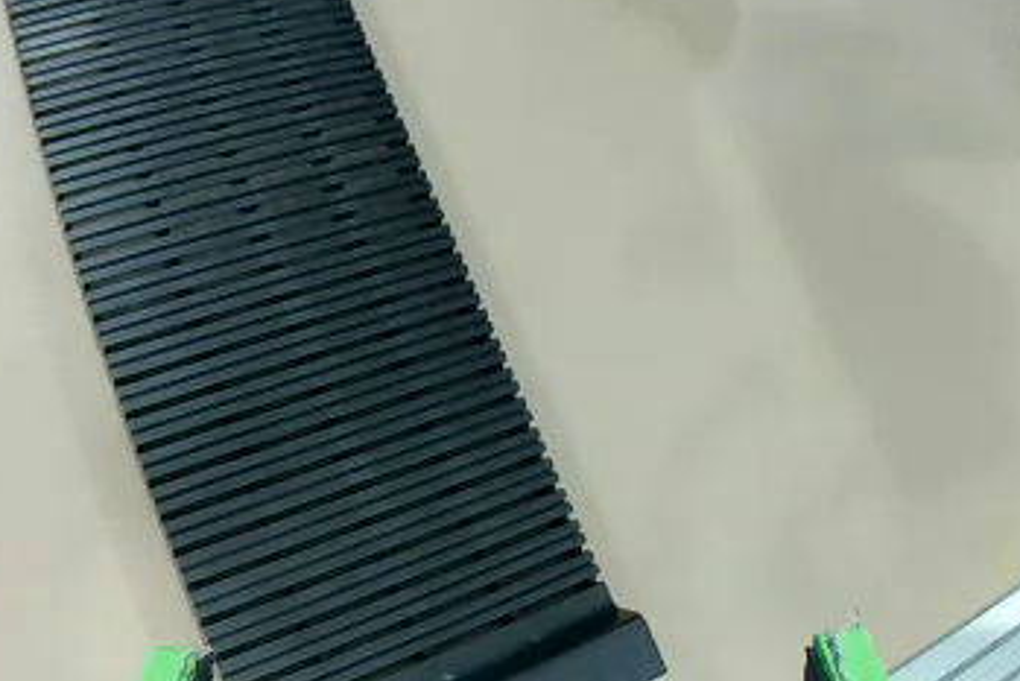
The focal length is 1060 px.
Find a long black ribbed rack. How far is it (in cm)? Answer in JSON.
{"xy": [410, 615], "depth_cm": 45.1}
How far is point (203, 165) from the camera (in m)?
0.486
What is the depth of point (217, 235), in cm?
47.7
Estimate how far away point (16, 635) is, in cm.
40.6
